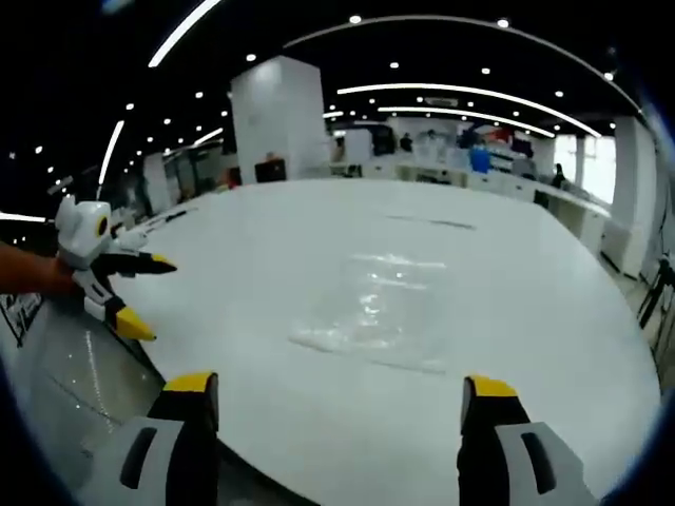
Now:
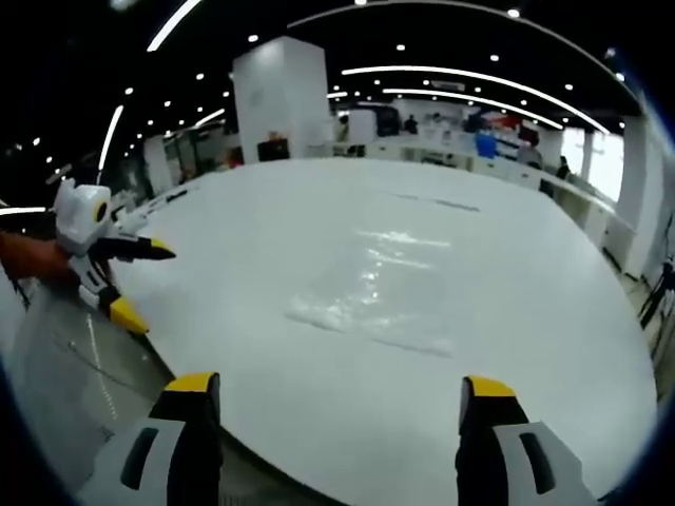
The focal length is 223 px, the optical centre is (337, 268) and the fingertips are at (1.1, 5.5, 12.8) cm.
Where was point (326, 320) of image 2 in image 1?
[325, 343]
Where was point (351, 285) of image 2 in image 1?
[350, 307]
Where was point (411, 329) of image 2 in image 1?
[410, 348]
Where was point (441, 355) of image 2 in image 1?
[439, 373]
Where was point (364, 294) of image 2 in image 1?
[363, 316]
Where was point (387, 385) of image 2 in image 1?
[386, 403]
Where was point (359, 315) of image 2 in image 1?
[359, 337]
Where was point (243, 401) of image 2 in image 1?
[242, 416]
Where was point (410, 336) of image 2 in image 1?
[409, 356]
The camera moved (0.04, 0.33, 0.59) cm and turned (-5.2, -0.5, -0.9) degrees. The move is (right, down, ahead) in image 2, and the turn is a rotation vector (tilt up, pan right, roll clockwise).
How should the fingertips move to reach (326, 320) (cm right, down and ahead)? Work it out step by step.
In image 1: (325, 343)
Lens distortion: small
Without the rotation = (325, 343) rotated by (5.2, 0.5, 0.9) degrees = (326, 321)
Parallax in y = 321 - 320 = 1 px, too small to triangulate
Depth: about 22.5 cm
Right of the camera: about -1.1 cm
Down from the camera: about 5.4 cm
Offset = (right, down, depth) - fingertips = (-1.1, 5.4, 22.5) - (1.1, 5.5, 12.8) = (-2.2, -0.1, 9.7) cm
Between the fingers? no
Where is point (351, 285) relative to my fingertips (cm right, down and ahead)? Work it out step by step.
In image 1: (350, 307)
Lens distortion: small
Without the rotation = (350, 307) rotated by (5.2, 0.5, 0.9) degrees = (351, 287)
Parallax in y = 287 - 285 = 2 px, too small to triangulate
Depth: about 26.8 cm
Right of the camera = (x - centre x) * depth / focal length = (351 - 337) * 26.8 / 223 = 1.7 cm
Down from the camera = (y - centre y) * depth / focal length = (285 - 268) * 26.8 / 223 = 2.0 cm
Offset = (right, down, depth) - fingertips = (1.7, 2.0, 26.8) - (1.1, 5.5, 12.8) = (0.6, -3.5, 14.0) cm
Between the fingers? no
